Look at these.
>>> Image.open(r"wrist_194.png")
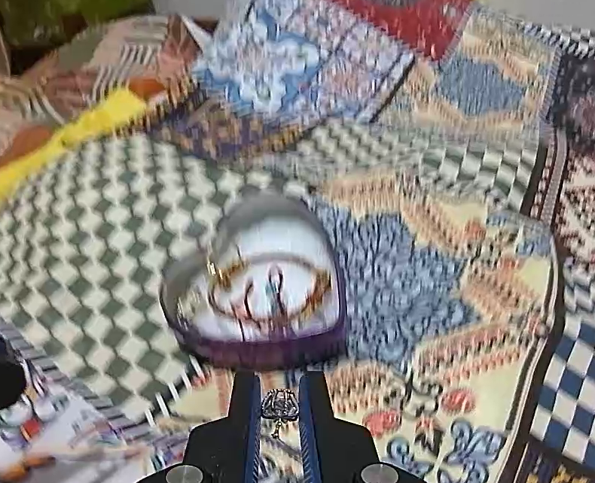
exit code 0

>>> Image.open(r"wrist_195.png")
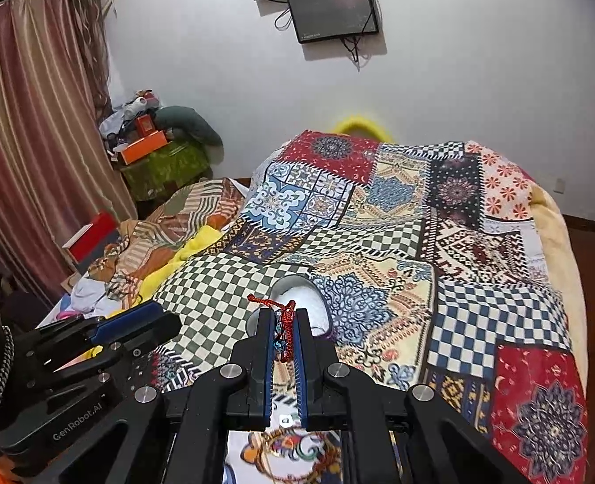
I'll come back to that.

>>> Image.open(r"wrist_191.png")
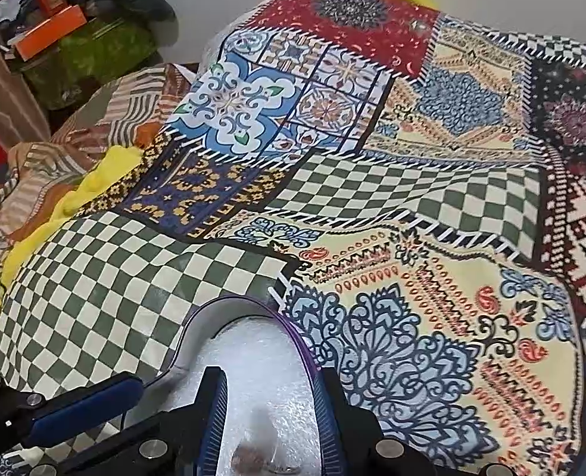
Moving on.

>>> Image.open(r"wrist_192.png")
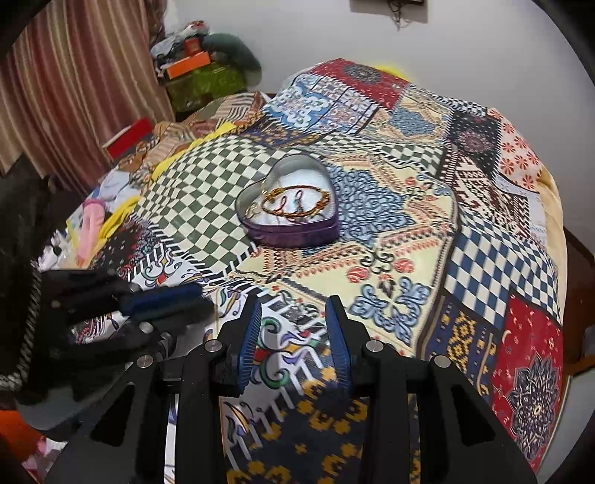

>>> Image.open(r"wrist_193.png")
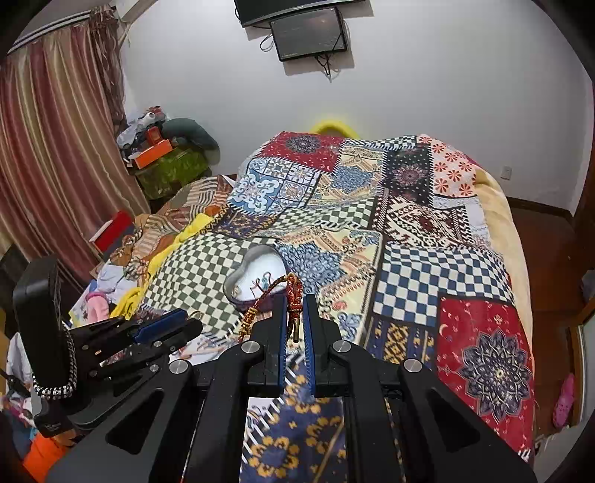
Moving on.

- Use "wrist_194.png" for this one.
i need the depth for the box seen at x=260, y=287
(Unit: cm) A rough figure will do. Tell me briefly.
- That's 25 cm.
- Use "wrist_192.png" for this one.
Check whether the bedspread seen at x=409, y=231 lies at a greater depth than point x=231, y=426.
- Yes
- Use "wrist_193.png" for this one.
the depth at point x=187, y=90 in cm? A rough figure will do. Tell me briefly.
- 132 cm.
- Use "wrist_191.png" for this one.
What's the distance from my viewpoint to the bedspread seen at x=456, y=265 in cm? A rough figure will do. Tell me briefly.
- Maybe 20 cm.
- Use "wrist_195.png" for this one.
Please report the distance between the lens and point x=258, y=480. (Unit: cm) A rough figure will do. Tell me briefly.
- Estimated at 15 cm.
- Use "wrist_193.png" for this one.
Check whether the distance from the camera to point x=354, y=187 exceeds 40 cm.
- Yes
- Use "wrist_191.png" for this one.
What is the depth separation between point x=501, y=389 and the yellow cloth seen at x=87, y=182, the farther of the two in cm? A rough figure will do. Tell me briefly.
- 31 cm more distance.
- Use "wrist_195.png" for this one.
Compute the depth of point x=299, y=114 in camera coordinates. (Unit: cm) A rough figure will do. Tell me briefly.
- Estimated at 138 cm.
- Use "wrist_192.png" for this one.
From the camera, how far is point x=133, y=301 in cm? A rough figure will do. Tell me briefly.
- 11 cm, roughly.
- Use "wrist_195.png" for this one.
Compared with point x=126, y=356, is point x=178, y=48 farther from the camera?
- Yes
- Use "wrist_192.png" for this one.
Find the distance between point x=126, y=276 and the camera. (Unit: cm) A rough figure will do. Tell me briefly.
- Maybe 20 cm.
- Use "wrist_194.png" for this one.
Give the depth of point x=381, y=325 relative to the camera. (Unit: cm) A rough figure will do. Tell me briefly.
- 25 cm, roughly.
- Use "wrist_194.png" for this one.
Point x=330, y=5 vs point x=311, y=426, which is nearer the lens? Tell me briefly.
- That's point x=311, y=426.
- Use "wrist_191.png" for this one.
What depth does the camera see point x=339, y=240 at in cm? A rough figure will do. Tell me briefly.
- Somewhere near 22 cm.
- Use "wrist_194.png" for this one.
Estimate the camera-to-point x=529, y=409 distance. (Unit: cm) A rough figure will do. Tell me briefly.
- Close to 19 cm.
